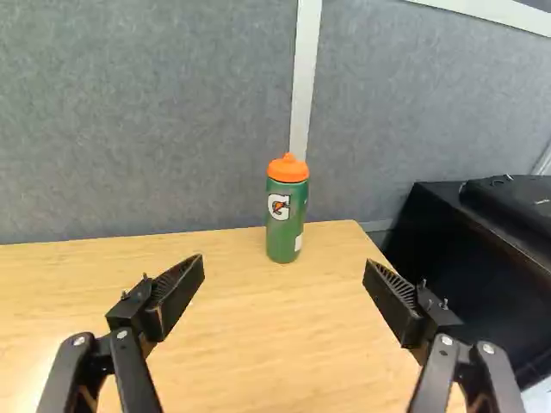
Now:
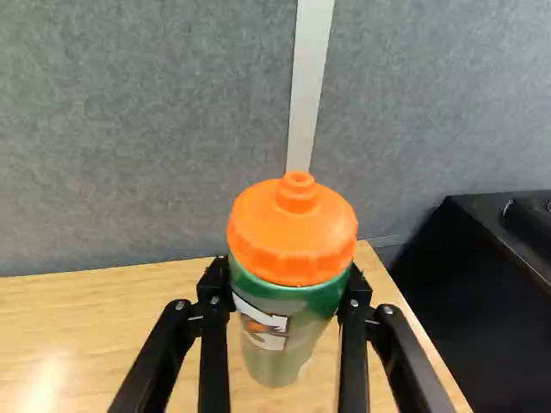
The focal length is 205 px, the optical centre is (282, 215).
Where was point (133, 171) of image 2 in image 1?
[181, 154]
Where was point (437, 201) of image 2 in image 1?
[408, 188]
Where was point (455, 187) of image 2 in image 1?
[421, 175]
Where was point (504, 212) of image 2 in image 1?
[459, 190]
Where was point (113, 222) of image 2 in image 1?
[159, 195]
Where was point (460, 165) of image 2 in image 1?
[421, 157]
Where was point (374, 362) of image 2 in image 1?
[359, 291]
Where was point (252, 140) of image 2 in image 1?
[265, 133]
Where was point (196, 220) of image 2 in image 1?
[220, 197]
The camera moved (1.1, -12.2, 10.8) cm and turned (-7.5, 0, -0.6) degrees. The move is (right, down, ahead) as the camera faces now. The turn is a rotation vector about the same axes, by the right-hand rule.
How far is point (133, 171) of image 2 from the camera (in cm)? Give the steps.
Match in image 1: (181, 154)
Lens distortion: small
With the camera's turn undone = (181, 154) rotated by (7.5, 0, 0.6) degrees = (177, 122)
Disparity in y = 122 - 171 = -49 px
Pixels from centre = 122 - 215 = -93 px
Depth = (focal length * move down - pixels from centre * move ahead) / disparity = (205 * (-12.2) - (-93) * 10.8) / (-49) = (-2501 - (-1004.4)) / (-49) = -1496.6 / (-49) = 30.5 cm
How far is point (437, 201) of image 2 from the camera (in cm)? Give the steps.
Match in image 1: (408, 188)
Lens distortion: small
With the camera's turn undone = (408, 188) rotated by (7.5, 0, 0.6) degrees = (412, 161)
Disparity in y = 161 - 201 = -40 px
Pixels from centre = 161 - 215 = -54 px
Depth = (focal length * move down - pixels from centre * move ahead) / disparity = (205 * (-12.2) - (-54) * 10.8) / (-40) = (-2501 - (-583.2)) / (-40) = -1917.8 / (-40) = 47.9 cm
